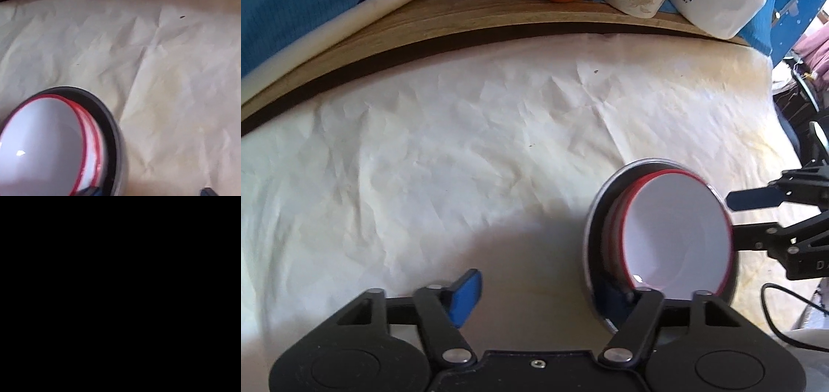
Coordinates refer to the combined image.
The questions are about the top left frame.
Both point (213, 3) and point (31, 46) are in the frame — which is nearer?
point (213, 3)

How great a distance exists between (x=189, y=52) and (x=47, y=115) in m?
0.14

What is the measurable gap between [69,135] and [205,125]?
103 mm

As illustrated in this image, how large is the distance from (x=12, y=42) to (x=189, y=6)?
25.0 centimetres

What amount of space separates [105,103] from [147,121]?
0.151 ft

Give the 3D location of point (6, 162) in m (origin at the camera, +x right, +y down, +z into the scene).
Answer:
(-0.086, 0.046, 0.185)

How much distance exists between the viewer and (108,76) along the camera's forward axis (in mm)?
262

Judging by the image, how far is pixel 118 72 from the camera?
0.26 metres

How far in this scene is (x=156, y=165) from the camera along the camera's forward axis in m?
0.20

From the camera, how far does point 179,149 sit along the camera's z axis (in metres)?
0.20

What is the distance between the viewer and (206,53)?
23.1cm

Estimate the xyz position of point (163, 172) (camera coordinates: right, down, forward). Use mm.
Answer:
(32, 56, 195)

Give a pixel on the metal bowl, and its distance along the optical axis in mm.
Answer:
(116, 152), 148 mm

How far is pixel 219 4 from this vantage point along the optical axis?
24.6 centimetres

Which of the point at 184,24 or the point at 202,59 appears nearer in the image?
the point at 202,59

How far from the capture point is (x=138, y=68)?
0.25m

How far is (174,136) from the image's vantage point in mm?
206

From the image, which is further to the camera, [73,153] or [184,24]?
[184,24]
